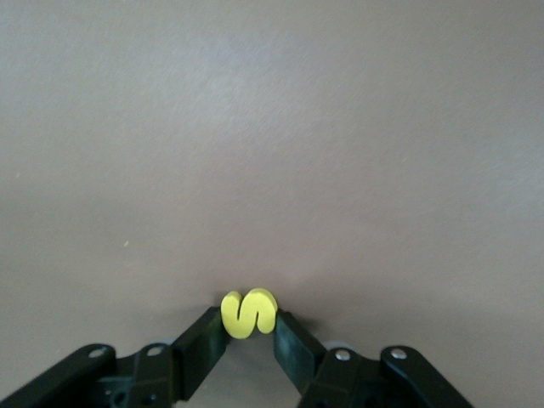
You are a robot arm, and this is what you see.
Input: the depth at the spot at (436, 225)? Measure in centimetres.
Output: 15.0 cm.
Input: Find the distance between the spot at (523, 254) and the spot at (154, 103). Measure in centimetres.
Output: It comes to 18.5 cm.
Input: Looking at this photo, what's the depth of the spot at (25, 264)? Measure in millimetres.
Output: About 163 mm.
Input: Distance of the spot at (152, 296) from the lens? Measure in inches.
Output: The depth is 6.2 in.
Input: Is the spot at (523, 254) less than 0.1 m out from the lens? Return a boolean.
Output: false
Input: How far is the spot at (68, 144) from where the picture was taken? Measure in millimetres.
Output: It's about 161 mm away.
